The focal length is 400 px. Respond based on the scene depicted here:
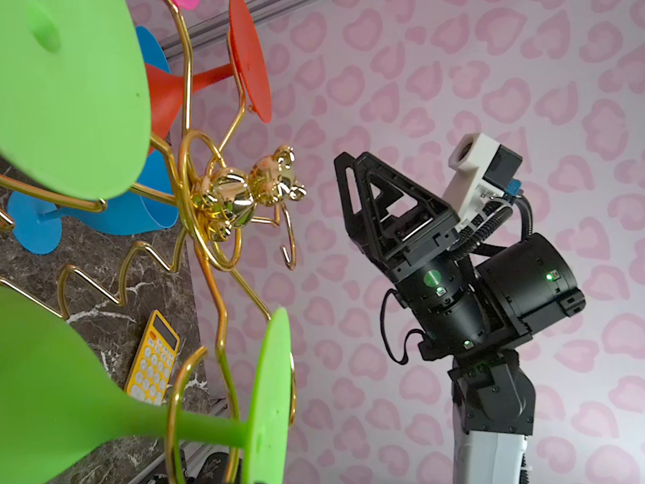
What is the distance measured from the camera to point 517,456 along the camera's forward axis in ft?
1.356

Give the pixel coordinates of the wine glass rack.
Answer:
(227, 201)

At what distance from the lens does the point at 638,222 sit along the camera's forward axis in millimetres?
774

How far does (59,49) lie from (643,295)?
895 mm

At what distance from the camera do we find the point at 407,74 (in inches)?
32.33

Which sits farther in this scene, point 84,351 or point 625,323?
point 625,323

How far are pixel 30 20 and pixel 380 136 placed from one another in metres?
0.779

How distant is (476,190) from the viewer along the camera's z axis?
391mm

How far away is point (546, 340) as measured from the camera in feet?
2.554

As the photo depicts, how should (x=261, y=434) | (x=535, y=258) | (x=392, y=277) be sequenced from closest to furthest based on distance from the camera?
1. (x=261, y=434)
2. (x=392, y=277)
3. (x=535, y=258)

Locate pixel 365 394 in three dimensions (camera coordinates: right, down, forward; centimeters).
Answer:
(7.7, 28.4, 80.7)

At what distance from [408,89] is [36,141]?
812 millimetres

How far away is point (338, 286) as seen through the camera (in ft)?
2.709

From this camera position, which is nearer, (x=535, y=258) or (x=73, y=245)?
(x=535, y=258)

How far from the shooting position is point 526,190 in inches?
31.25

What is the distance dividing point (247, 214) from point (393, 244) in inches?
6.68

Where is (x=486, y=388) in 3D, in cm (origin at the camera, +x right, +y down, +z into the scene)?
(14.9, 13.1, 40.8)

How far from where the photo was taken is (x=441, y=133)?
81.3 centimetres
